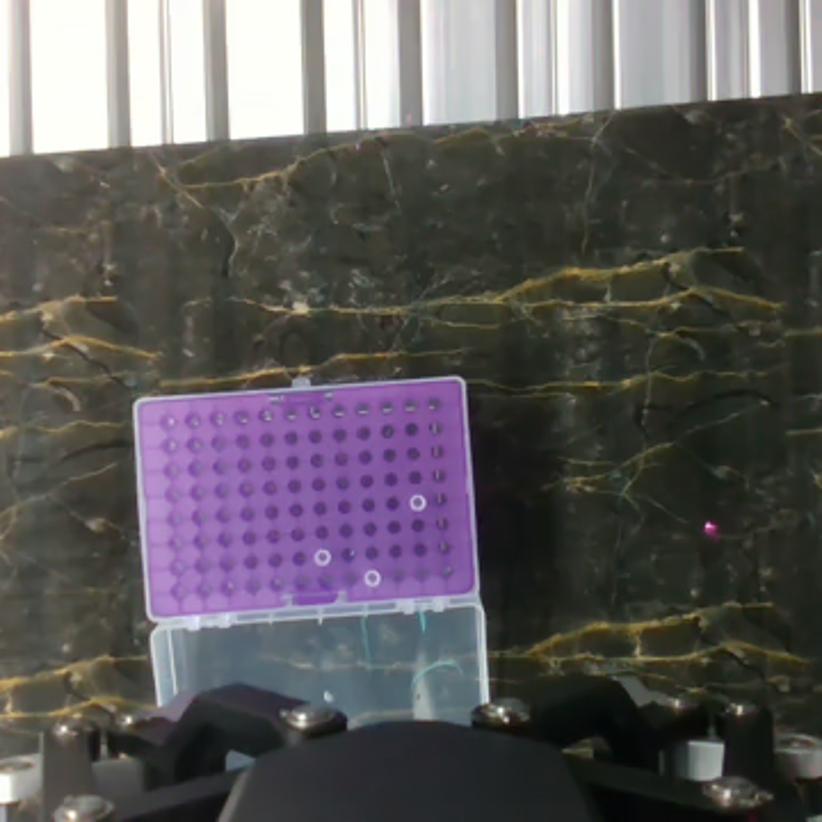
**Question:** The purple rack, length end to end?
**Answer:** I'd put the purple rack at 121 mm.

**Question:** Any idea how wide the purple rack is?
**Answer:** Close to 80 mm.

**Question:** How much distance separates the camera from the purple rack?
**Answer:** Roughly 380 mm from the viewpoint.

